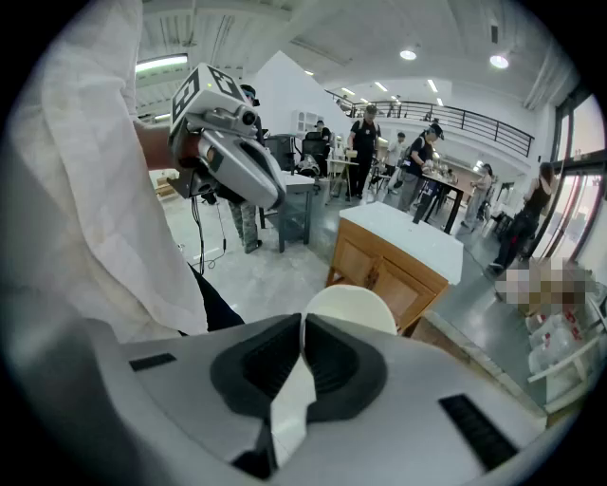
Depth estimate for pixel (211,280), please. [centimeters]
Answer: ~121.2 cm
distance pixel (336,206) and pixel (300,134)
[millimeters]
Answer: ~2751 mm
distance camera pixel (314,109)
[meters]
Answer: ~3.276 m
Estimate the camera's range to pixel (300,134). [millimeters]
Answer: ~3422 mm
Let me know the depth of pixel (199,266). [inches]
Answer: ~52.4 in
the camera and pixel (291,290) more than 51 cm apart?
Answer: yes
